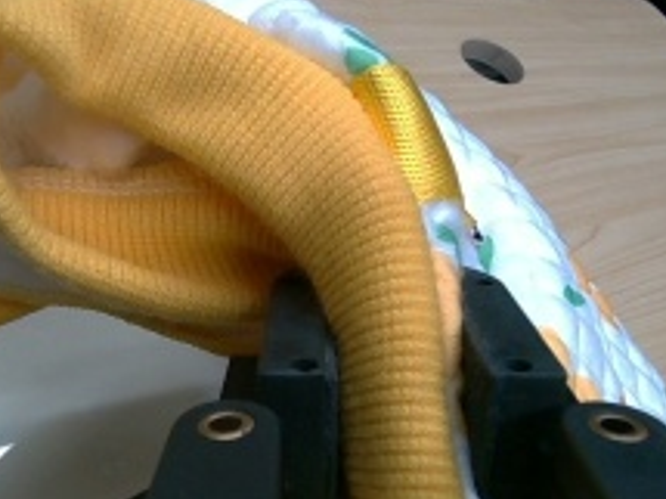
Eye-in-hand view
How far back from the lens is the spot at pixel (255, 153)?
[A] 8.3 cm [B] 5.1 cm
A
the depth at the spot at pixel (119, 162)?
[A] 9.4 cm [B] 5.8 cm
A
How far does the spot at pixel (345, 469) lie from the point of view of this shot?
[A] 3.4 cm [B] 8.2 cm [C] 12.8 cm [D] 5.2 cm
B
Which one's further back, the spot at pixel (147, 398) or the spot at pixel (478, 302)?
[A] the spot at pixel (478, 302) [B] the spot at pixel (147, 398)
B
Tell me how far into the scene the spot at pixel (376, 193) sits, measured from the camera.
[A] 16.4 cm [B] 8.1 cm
B
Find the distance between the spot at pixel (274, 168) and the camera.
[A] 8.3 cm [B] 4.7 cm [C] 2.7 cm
A
